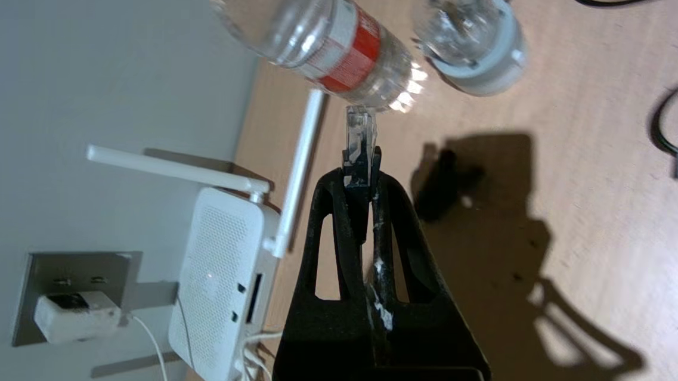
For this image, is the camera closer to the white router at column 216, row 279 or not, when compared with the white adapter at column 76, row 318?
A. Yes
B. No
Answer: B
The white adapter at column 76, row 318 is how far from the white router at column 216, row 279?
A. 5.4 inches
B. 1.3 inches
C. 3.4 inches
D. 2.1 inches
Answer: A
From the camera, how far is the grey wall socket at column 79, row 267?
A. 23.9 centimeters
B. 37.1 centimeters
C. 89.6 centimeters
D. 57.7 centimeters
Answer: B
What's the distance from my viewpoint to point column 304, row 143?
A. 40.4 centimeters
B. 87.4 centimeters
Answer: A
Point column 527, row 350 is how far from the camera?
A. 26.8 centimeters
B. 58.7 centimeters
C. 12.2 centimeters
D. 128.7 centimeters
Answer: A
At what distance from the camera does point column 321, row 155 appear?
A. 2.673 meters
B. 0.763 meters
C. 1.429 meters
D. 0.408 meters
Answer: D
